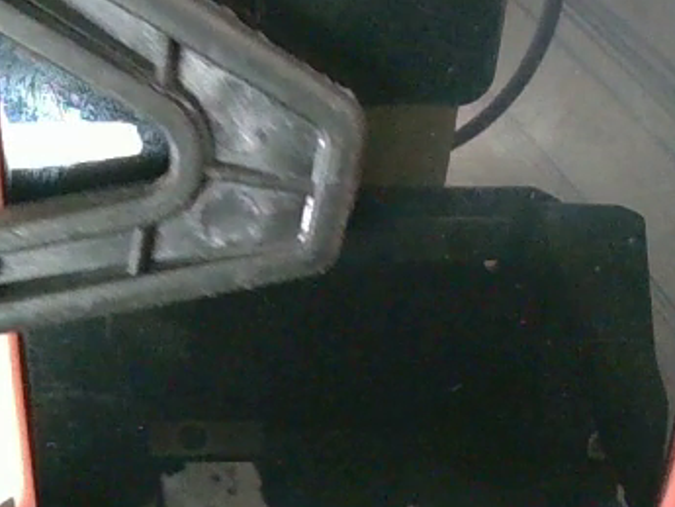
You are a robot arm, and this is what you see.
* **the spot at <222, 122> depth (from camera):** 2.8 in
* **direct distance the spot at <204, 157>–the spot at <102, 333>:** 0.9 in
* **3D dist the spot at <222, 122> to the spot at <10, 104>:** 0.8 in
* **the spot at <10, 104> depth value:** 2.9 in
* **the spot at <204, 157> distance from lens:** 2.8 in
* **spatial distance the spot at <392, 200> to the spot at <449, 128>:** 0.4 in
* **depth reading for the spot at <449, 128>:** 3.0 in
